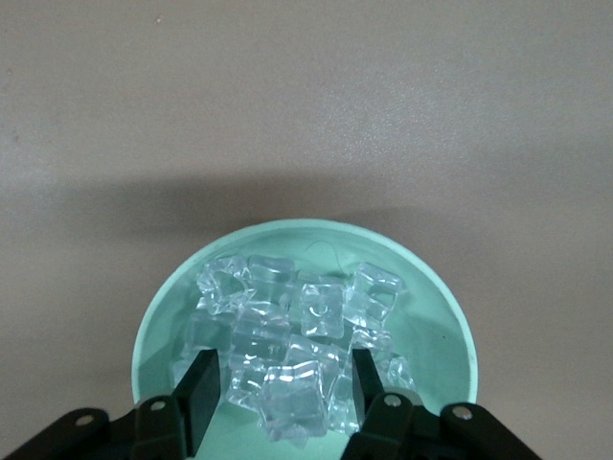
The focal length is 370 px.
Is the bowl at [436, 316] farther from the camera than the spot at [236, 412], or is it the other way around? spot at [236, 412]
What's the straight distance from the spot at [199, 326] over to the spot at [488, 96], in millimeters? Digits only. 173
